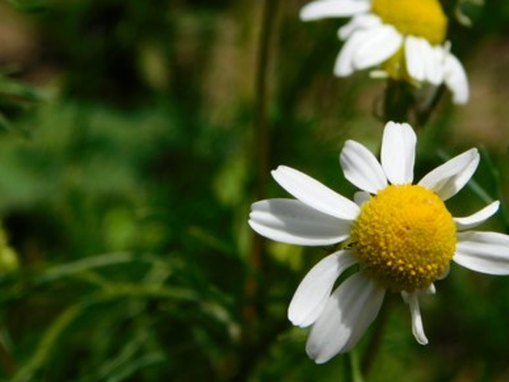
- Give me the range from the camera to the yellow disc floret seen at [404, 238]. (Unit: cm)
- around 10.9 centimetres
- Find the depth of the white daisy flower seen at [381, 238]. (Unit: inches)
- around 4.4 inches
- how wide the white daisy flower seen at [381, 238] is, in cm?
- around 1.9 centimetres
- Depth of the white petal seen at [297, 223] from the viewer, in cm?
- around 11.2 centimetres
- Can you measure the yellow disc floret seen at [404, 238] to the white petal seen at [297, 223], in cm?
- around 0.9 centimetres
